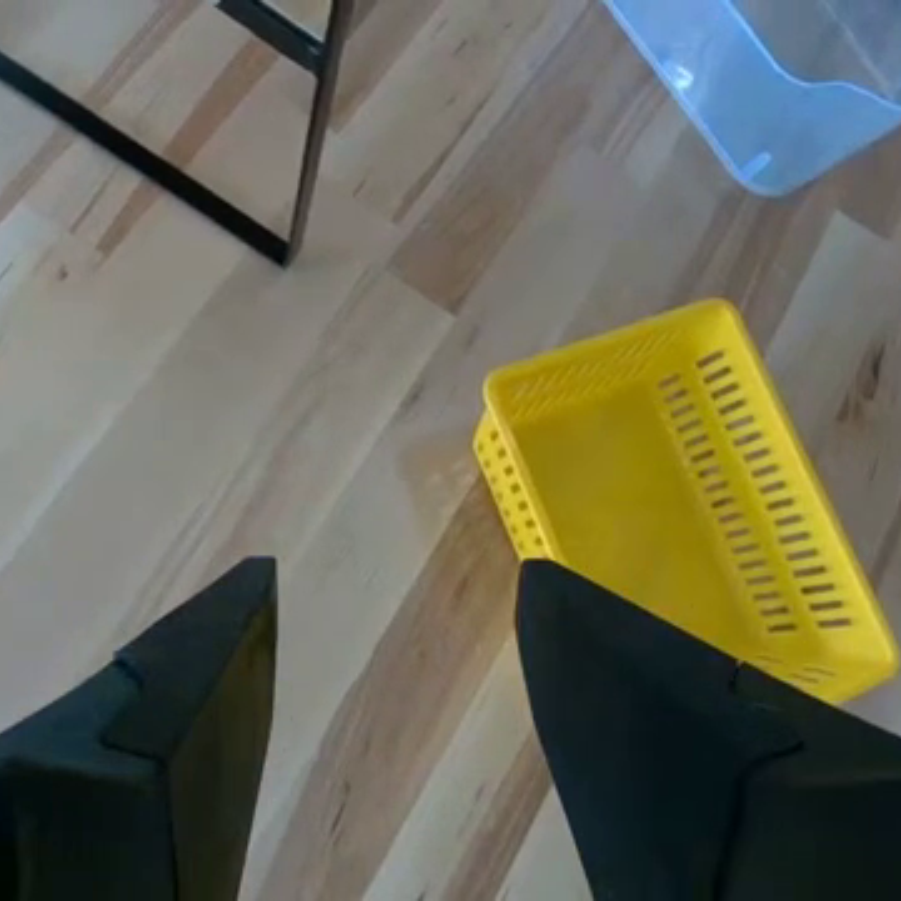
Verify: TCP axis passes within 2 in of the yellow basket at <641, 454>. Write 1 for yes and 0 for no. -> 0
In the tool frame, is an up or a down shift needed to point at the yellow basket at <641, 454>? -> down
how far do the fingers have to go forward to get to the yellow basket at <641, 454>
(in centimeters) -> 24.1
